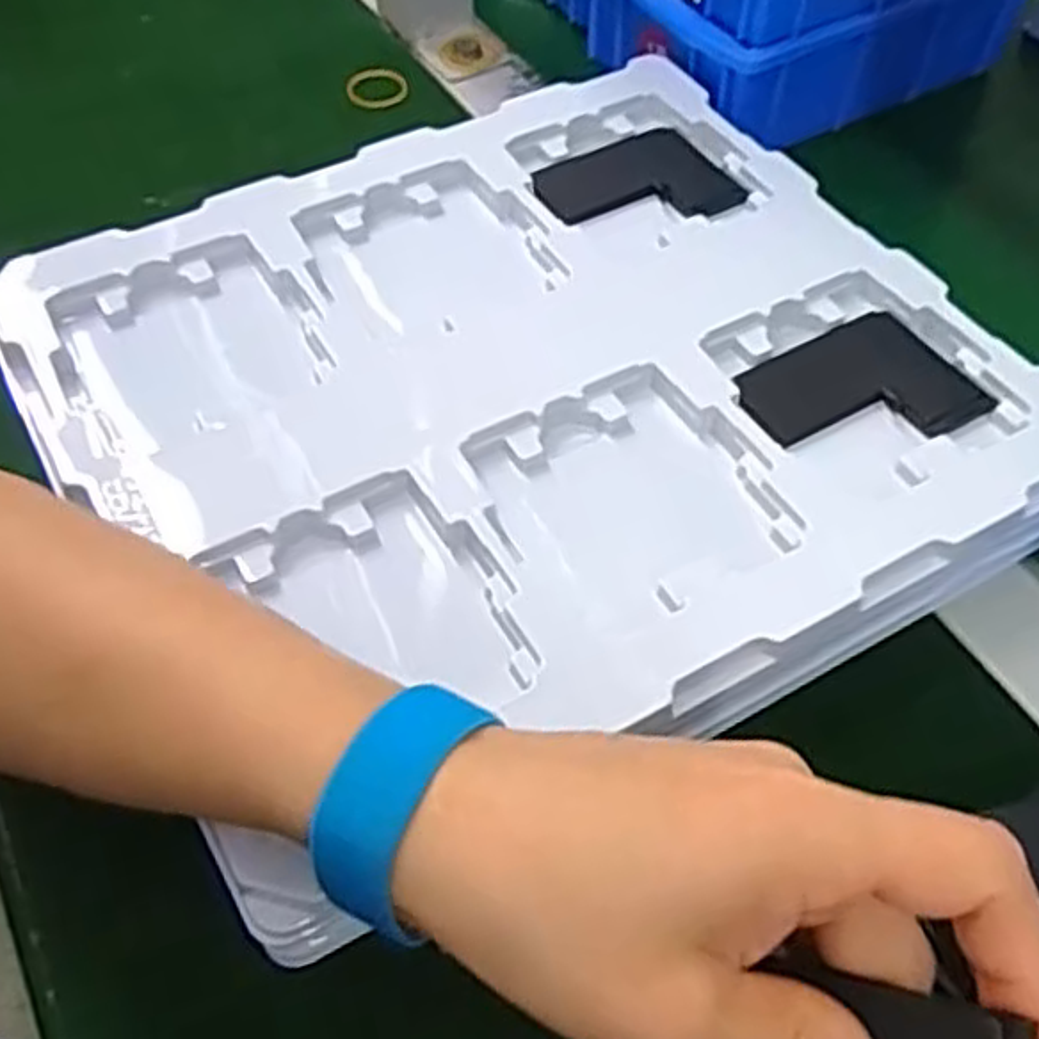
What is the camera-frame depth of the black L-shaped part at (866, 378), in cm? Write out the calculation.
Edges: (740, 406), (984, 390)
Physical span parallel to the image plane ≈ 8.9 cm
Span in the image = √((984 − 740)² + (406 − 390)²) = 245 px
Focal length ≈ 1080 px
Distance = focal length × physical span ÷ span in the image = 1080 × 8.9 ÷ 245 = 39.2 cm
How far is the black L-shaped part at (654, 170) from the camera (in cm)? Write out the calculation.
Edges: (532, 192), (736, 180)
Physical span parallel to the image plane ≈ 8.8 cm
Span in the image = √((736 − 532)² + (192 − 180)²) = 204 px
Distance = focal length × physical span ÷ span in the image = 1080 × 8.8 ÷ 204 = 46.6 cm
